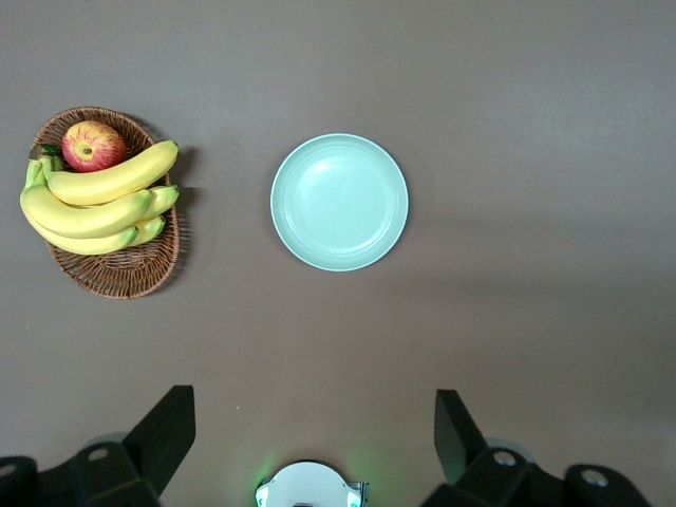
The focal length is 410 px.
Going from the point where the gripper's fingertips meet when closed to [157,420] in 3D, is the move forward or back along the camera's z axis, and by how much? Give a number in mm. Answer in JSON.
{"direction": "back", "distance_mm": 42}

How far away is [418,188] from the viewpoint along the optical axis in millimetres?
607

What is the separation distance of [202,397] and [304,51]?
57.6 cm

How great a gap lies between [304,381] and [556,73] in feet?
1.974

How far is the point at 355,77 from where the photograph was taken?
57.2 cm

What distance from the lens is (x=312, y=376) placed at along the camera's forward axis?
68.5 cm

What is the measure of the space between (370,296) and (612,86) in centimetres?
45.6

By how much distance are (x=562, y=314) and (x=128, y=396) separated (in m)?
0.740

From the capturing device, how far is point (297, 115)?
1.923ft

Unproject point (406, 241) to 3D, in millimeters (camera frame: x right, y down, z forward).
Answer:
(99, -26, 626)

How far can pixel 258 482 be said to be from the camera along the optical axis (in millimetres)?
740

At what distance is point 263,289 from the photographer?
650mm

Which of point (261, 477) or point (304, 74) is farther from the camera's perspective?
point (261, 477)

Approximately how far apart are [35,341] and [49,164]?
0.321 m

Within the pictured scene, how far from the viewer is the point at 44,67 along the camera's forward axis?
1.891 ft

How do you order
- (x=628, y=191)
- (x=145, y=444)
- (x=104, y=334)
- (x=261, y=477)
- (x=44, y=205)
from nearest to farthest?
1. (x=145, y=444)
2. (x=44, y=205)
3. (x=628, y=191)
4. (x=104, y=334)
5. (x=261, y=477)

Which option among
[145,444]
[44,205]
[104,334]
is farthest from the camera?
[104,334]

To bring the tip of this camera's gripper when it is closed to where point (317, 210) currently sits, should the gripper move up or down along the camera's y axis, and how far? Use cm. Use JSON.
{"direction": "up", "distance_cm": 13.3}

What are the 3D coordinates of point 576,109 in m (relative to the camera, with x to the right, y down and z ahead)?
(0.333, -0.211, 0.576)

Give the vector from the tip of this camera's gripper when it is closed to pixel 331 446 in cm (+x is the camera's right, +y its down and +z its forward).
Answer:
(-0.8, 26.9, 55.4)

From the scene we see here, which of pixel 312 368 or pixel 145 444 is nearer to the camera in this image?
pixel 145 444

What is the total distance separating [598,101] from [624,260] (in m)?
0.242

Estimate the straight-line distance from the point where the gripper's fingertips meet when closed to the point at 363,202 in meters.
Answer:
0.470

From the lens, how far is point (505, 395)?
686 mm

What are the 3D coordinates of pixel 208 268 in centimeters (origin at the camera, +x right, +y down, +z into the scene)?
(-20.9, 1.7, 64.4)

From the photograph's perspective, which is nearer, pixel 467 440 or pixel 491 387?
pixel 467 440

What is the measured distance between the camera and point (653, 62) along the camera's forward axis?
22.03 inches
